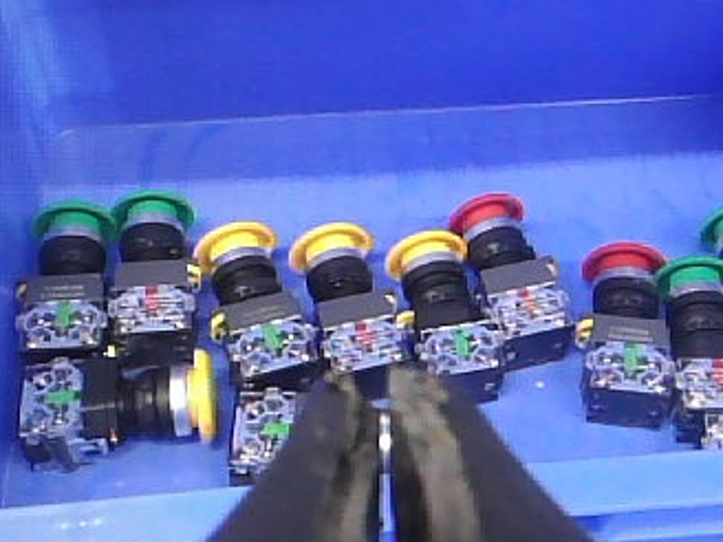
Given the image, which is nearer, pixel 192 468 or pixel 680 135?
pixel 192 468

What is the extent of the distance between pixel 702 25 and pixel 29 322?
1.201ft

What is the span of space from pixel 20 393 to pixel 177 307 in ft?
0.248

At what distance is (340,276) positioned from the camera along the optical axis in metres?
0.482

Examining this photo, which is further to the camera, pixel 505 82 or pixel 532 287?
pixel 505 82

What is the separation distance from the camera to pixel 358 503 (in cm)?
9.6

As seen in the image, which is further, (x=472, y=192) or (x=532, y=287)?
(x=472, y=192)

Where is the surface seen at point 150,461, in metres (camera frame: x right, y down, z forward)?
(-0.086, 0.078, 0.453)

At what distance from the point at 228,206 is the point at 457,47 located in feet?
0.474

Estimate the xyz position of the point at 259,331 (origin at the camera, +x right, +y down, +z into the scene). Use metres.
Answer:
(-0.044, 0.026, 0.466)

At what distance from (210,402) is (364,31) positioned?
209 millimetres

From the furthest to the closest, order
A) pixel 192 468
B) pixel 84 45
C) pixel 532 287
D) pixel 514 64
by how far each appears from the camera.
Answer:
1. pixel 514 64
2. pixel 84 45
3. pixel 532 287
4. pixel 192 468

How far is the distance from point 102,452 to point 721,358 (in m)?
0.259

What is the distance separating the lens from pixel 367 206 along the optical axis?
54.7 cm

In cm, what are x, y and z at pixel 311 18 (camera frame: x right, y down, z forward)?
(-2.5, -12.6, 53.1)

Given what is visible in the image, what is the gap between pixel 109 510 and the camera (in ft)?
0.884

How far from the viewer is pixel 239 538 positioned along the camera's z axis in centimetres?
8.4

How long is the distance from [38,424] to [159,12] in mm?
207

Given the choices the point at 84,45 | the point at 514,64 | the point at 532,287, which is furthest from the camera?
the point at 514,64

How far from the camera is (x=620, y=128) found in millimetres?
584

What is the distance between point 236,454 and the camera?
0.431 meters

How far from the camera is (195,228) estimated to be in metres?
0.535

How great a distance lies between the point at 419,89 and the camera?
575mm
